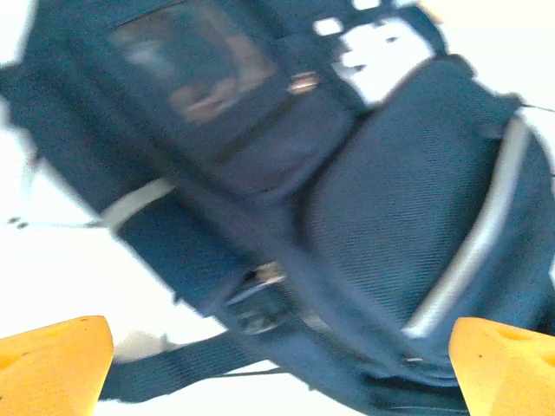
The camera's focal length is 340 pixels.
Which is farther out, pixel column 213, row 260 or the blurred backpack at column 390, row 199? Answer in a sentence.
Looking at pixel column 213, row 260 and the blurred backpack at column 390, row 199, the one further back is the blurred backpack at column 390, row 199.
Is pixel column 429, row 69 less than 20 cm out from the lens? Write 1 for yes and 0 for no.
0
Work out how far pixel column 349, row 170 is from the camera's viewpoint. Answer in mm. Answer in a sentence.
The camera is separated from pixel column 349, row 170 by 233 mm.
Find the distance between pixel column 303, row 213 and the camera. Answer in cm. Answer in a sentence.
Looking through the camera, pixel column 303, row 213 is about 21.3 cm away.
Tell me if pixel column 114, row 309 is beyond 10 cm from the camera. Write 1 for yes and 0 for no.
1
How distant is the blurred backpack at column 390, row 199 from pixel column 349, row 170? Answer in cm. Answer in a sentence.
The straight-line distance between pixel column 349, row 170 and the blurred backpack at column 390, row 199 is 3.7 cm.
